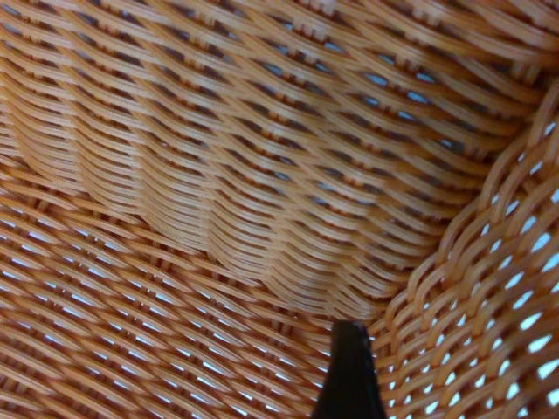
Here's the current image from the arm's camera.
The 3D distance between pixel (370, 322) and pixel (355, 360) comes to 4.3in.
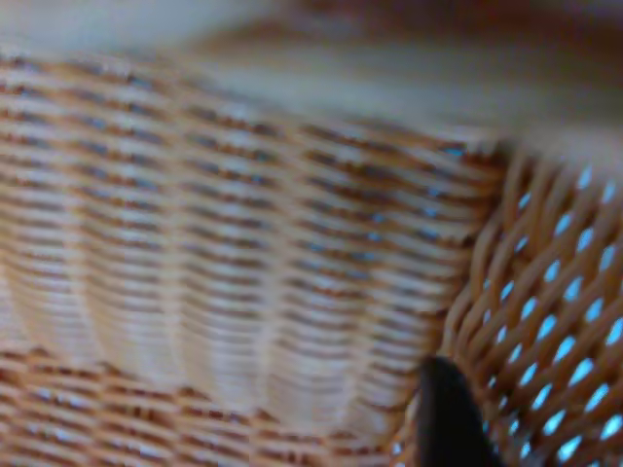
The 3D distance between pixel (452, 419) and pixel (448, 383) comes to 0.5in.
